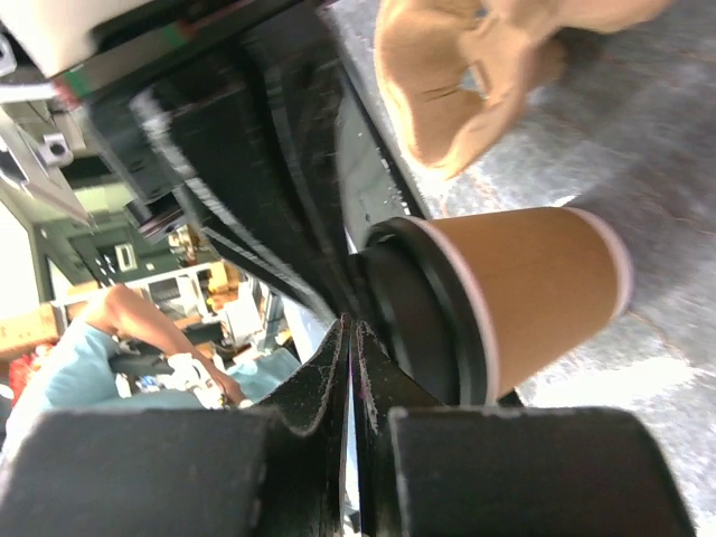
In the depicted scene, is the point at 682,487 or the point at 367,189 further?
the point at 367,189

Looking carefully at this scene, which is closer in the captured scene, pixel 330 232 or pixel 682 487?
pixel 330 232

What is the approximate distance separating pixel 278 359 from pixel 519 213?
0.997m

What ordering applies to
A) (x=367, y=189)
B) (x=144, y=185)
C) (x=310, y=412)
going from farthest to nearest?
1. (x=367, y=189)
2. (x=144, y=185)
3. (x=310, y=412)

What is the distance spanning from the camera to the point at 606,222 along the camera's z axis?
7.59 inches

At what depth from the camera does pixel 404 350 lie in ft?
0.474

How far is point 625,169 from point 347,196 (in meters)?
0.291

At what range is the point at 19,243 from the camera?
417.8cm

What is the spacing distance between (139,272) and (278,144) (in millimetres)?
5039

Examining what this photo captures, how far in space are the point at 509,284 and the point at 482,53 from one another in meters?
0.145

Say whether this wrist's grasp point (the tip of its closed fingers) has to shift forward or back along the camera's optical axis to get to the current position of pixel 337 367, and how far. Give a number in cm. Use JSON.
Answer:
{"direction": "back", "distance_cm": 4.8}

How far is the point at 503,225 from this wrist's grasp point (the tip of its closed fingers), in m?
0.075

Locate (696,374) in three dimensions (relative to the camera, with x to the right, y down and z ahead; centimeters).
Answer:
(13.7, 4.2, 17.4)

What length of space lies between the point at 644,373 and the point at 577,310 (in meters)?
0.062

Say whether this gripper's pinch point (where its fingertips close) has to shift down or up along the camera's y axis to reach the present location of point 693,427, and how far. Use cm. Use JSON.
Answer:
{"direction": "down", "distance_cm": 4.5}

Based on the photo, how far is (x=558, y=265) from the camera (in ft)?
0.533

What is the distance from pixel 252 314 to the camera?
3.475 ft

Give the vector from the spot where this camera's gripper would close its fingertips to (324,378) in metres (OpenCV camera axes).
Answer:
(-0.005, 0.003, -0.055)

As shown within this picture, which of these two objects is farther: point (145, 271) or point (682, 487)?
point (145, 271)

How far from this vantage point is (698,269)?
0.163 meters

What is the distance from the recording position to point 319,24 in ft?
0.342

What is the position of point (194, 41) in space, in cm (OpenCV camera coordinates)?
(-3.6, -5.1, 9.7)

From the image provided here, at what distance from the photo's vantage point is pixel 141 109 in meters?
0.092

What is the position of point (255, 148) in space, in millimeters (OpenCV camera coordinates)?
(-26, -32, 114)

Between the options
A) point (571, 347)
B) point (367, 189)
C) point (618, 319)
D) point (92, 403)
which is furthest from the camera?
point (92, 403)

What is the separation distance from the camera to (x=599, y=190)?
0.192m

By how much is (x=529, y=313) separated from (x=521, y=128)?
0.381 feet
